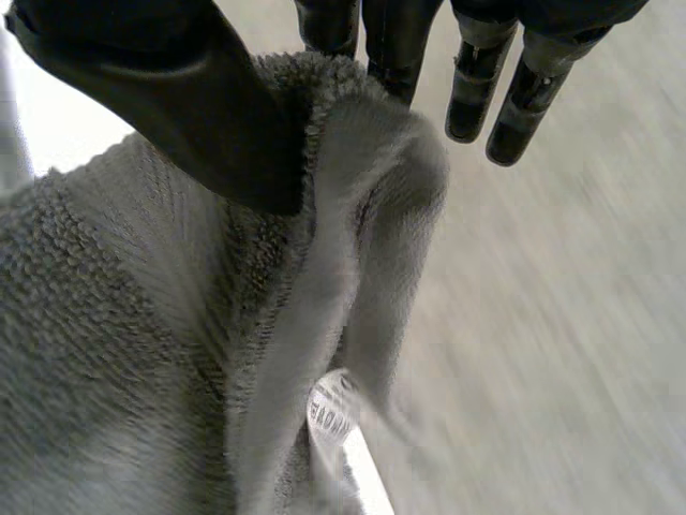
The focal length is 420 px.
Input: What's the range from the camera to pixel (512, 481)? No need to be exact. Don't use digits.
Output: five hundred eight millimetres
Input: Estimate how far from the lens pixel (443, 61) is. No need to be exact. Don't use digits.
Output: five hundred ninety-five millimetres
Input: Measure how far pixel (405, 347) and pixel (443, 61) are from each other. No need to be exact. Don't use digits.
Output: four hundred three millimetres
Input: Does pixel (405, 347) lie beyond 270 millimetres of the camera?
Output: yes
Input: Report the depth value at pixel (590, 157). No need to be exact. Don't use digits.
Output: five hundred eleven millimetres
